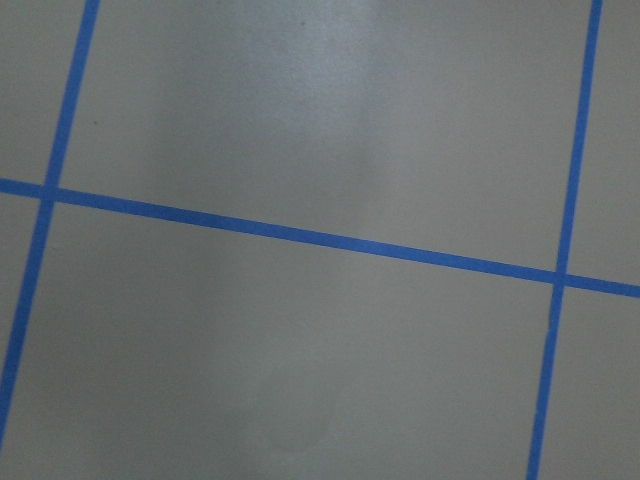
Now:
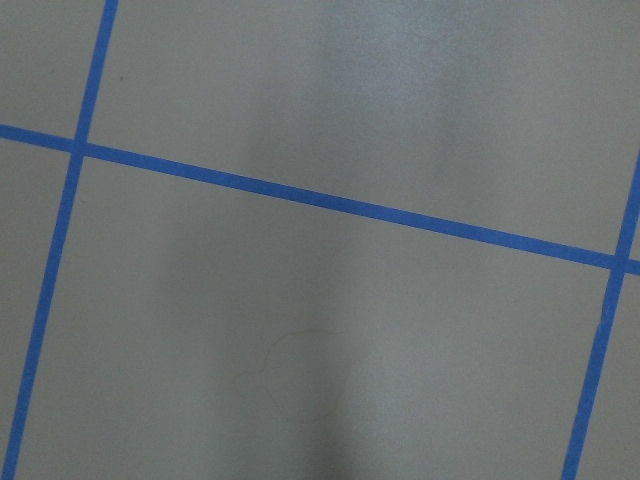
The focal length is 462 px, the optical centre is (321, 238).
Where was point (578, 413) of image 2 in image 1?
[537, 412]
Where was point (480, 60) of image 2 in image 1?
[434, 107]
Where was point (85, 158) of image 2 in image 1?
[56, 203]
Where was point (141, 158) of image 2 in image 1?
[118, 202]
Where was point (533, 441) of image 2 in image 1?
[502, 442]
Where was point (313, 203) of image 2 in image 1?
[294, 239]
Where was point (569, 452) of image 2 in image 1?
[532, 448]
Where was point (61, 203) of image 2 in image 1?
[30, 251]
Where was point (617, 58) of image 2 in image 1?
[543, 106]
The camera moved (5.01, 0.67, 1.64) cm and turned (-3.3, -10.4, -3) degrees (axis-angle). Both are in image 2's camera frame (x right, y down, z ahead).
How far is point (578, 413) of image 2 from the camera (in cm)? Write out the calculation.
Match in image 1: (537, 412)
Lens distortion: small
Corrected for the turn = (537, 412) rotated by (3.3, 10.4, 3) degrees = (634, 413)
Shift in x = 634 − 578 = 56 px
Pixels from centre = 634 − 321 = 313 px
Depth = (focal length × move right − pixels from centre × move ahead) / shift = (462 × 5.01 − 313 × 1.64) / 56 = (2314.62 − 513.32) / 56 = 1801.3 / 56 = 32.2 cm
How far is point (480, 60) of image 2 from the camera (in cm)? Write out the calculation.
Match in image 1: (434, 107)
Lens distortion: small
Corrected for the turn = (434, 107) rotated by (3.3, 10.4, 3) degrees = (539, 77)
Shift in x = 539 − 480 = 59 px
Pixels from centre = 539 − 321 = 218 px
Depth = (focal length × move right − pixels from centre × move ahead) / shift = (462 × 5.01 − 218 × 1.64) / 59 = (2314.62 − 357.52) / 59 = 1957.1 / 59 = 33.2 cm
